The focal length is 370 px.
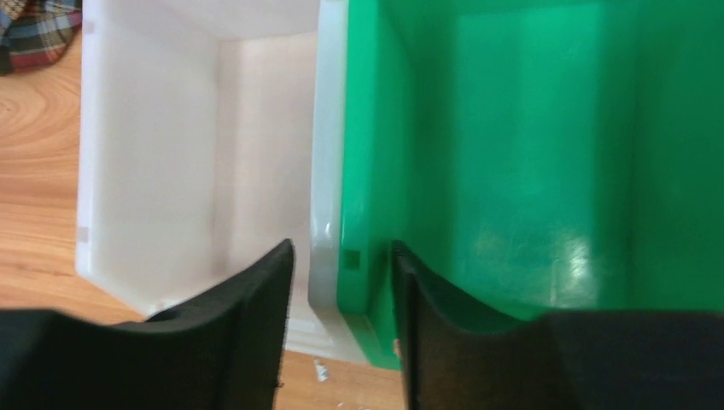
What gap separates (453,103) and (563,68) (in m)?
0.052

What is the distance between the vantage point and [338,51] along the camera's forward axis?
0.397ft

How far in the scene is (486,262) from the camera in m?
0.180

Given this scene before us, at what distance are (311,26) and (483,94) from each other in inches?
3.96

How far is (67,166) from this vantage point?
268 mm

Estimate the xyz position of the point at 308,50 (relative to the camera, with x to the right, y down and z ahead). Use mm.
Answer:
(-28, -86, 207)

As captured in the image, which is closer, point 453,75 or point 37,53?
point 453,75

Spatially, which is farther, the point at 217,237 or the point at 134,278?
the point at 217,237

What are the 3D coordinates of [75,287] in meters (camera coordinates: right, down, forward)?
(-0.207, 0.062, 0.266)

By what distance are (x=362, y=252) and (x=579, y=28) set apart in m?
0.148

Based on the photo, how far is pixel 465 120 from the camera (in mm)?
183

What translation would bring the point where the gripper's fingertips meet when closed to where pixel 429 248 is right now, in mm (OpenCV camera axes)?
(42, 4, 39)

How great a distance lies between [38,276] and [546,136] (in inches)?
14.16

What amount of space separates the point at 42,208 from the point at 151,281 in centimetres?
16.9

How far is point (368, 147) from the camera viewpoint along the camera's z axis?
0.118 m

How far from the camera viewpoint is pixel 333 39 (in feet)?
0.399

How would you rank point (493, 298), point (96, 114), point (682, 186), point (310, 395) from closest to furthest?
1. point (682, 186)
2. point (96, 114)
3. point (493, 298)
4. point (310, 395)

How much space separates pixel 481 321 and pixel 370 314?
0.059 m

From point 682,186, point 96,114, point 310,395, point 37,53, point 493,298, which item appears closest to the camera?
point 682,186

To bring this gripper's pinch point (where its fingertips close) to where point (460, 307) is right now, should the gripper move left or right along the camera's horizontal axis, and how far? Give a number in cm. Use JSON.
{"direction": "right", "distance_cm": 2.8}

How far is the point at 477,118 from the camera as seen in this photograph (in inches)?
7.15

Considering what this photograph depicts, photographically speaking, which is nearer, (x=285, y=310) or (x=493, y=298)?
(x=285, y=310)

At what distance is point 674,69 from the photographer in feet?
0.428

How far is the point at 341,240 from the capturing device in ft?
0.396

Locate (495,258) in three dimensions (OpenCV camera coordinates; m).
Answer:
(0.067, 0.027, 0.179)

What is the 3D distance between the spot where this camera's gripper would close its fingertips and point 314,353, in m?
0.060

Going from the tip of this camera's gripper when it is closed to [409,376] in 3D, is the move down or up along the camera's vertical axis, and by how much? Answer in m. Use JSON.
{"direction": "down", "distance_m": 0.030}
